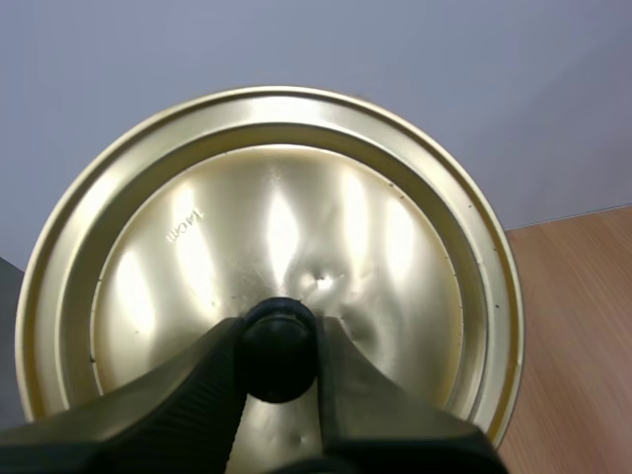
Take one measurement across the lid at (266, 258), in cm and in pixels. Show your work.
True size ~ 16.3 cm
Edge pixels: (36, 245), (515, 273)
Size in pixels = sqrt((515 - 36)**2 + (273 - 245)**2) = 480 px
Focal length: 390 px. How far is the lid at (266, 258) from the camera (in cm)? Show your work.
Distance = focal length * true size / size in pixels = 390 * 16.3 / 480 = 13.2 cm
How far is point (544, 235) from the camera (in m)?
0.536
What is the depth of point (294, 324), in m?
0.116
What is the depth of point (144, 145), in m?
0.134
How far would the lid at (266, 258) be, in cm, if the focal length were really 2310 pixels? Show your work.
Distance = focal length * true size / size in pixels = 2310 * 16.3 / 480 = 78.4 cm
